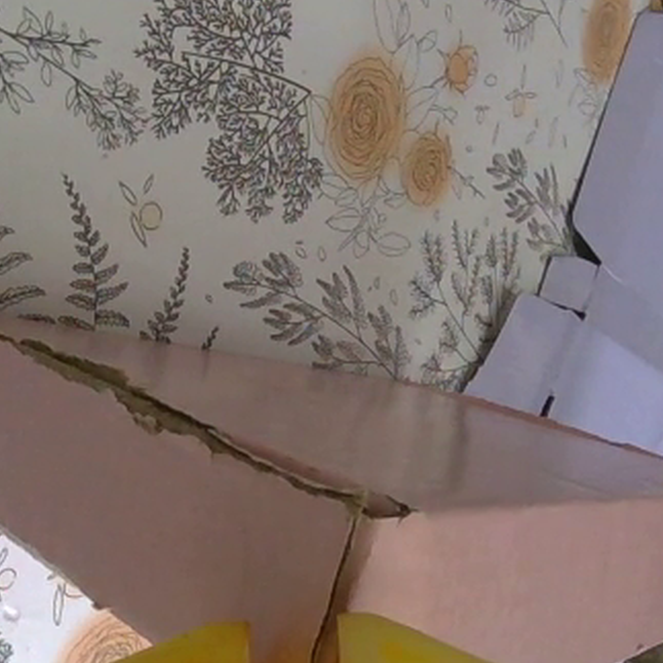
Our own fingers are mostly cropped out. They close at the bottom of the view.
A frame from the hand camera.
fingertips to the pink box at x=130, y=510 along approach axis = 2.2 centimetres
